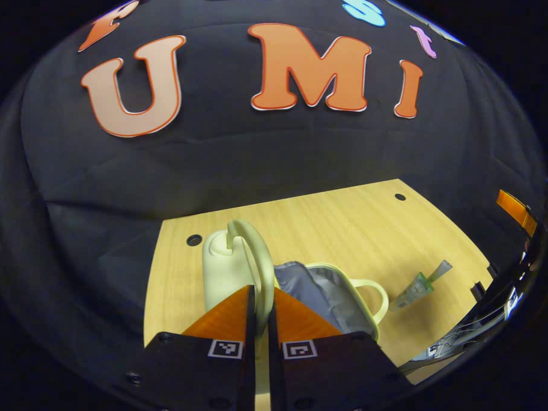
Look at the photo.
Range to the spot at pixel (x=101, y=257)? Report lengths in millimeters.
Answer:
517 millimeters
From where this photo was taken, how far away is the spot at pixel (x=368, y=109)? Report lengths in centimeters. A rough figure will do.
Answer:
50 centimeters
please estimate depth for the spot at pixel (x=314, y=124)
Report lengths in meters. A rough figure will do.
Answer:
0.53 meters
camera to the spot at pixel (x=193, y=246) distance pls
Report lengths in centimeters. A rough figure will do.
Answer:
55 centimeters
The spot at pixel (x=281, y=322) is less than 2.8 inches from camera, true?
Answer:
nope
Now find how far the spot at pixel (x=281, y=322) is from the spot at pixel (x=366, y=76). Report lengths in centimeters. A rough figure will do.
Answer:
67 centimeters
